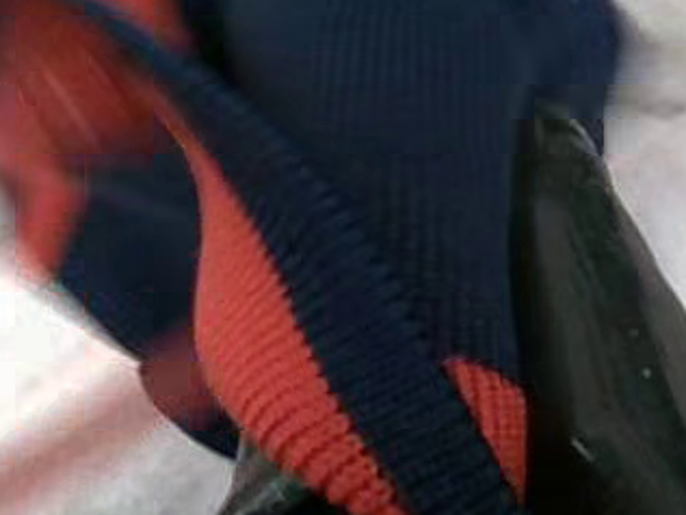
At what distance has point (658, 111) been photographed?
33.05 inches

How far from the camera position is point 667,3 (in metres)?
0.880

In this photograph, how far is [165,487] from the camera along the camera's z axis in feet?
2.609

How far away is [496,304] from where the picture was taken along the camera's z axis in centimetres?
6.0

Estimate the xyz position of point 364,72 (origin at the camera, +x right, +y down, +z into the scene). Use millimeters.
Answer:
(2, -14, 68)

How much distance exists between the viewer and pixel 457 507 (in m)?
0.061

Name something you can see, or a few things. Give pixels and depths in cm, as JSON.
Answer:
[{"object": "knit", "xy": [368, 83], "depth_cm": 6.8}]

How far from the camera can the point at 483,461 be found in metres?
0.059

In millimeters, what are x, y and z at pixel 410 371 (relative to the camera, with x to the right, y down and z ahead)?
(4, 7, 57)

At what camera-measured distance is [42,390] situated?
836 mm

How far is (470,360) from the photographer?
58 mm
